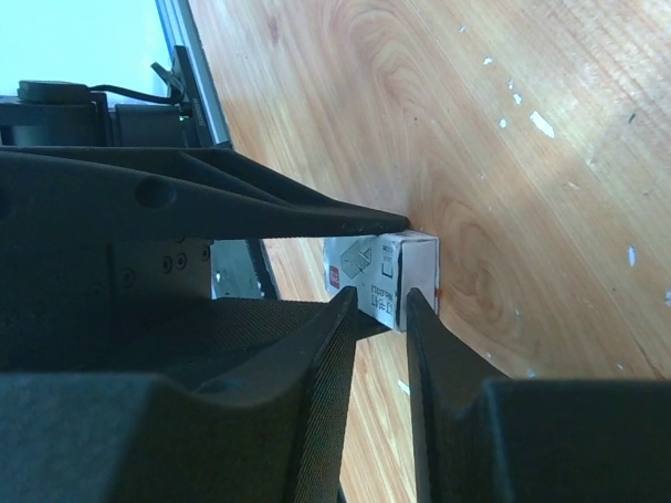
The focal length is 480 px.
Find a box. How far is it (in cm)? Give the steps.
Location: (386, 264)
Edge pixels: (381, 236), (381, 322)
Apparent span = 322 - 236 = 86 px
Real span ≈ 2.9 cm
Distance from the camera = focal length × real span / apparent span = 480 × 2.9 / 86 = 16.2 cm
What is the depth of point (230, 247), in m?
0.38
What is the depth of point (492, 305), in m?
0.14
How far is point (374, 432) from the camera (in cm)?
21.0
